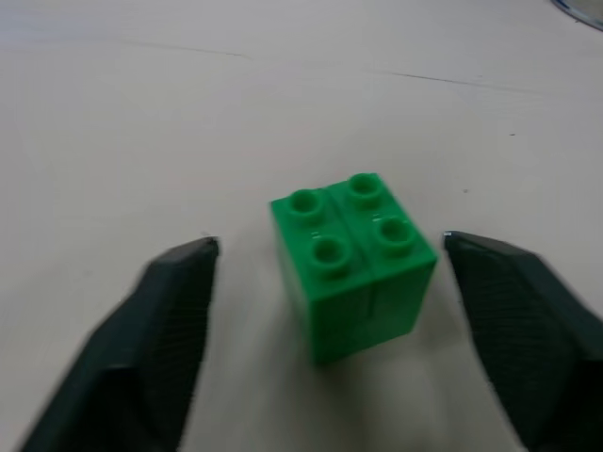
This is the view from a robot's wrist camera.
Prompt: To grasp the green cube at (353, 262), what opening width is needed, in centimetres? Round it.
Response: That'd be about 3 centimetres.

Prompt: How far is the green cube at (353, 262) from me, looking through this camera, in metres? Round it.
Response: Approximately 0.09 metres.

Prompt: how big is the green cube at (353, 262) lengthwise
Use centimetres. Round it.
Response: close to 5 centimetres

